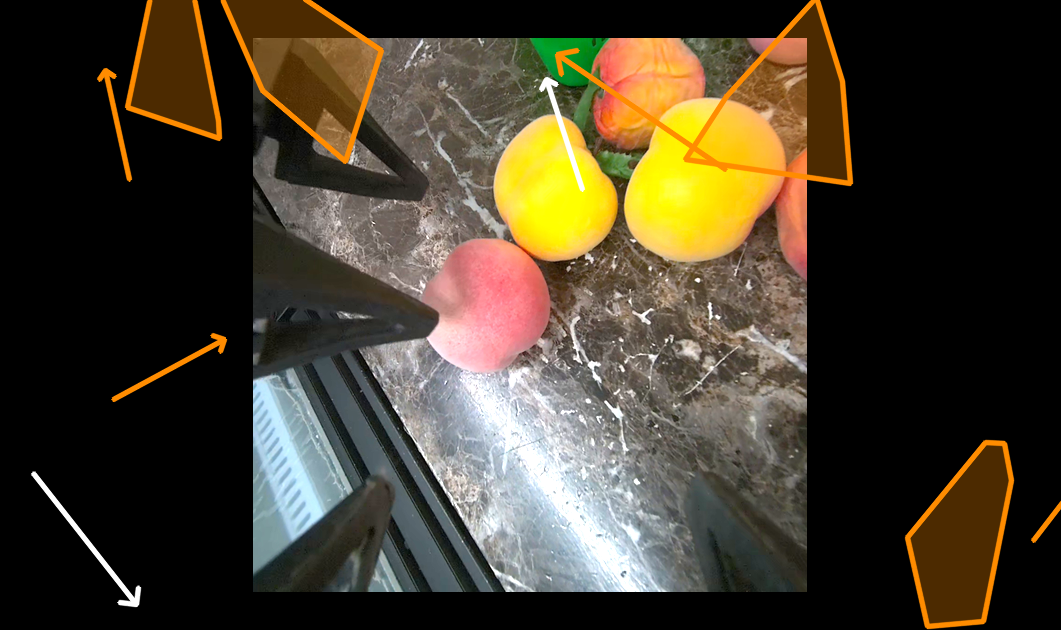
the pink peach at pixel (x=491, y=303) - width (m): 0.070
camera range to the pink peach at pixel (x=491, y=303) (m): 0.174
